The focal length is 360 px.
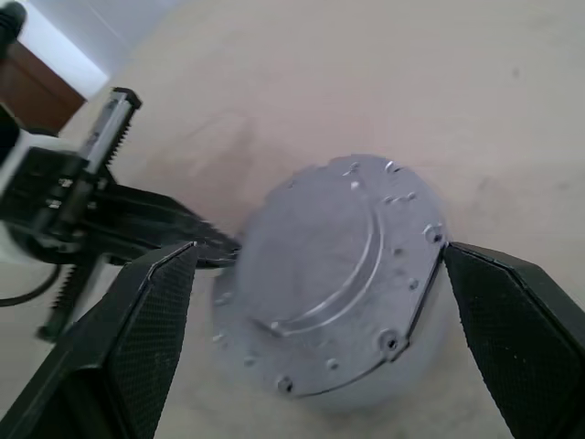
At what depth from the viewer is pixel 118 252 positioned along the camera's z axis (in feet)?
0.513

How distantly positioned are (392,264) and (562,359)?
54mm

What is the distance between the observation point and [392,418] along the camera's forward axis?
118 mm

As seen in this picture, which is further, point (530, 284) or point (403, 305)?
point (403, 305)

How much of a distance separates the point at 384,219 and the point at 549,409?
68 mm

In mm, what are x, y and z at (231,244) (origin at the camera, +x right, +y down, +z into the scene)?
(-23, 10, 148)

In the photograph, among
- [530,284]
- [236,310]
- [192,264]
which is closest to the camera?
[530,284]

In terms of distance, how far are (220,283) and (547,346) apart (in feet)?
0.367

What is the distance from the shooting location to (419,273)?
0.105m

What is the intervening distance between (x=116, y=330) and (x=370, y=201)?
0.295ft

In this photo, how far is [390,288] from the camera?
0.351 feet

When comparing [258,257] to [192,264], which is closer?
[192,264]

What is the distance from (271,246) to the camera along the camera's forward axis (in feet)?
0.445

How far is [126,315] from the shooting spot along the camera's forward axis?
0.063m

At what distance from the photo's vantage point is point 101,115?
16.1 centimetres

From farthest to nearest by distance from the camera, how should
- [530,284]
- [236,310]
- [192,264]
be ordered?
[236,310] > [192,264] > [530,284]

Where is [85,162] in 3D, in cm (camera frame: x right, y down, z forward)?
(-8.6, -2.4, 15.2)

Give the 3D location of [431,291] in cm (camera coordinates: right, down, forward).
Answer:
(4.2, 2.1, 10.4)

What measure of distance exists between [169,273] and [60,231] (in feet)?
0.306

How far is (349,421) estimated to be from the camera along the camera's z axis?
0.129 meters

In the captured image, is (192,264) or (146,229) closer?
(192,264)

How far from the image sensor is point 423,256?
0.350ft

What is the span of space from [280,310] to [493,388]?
6.4cm
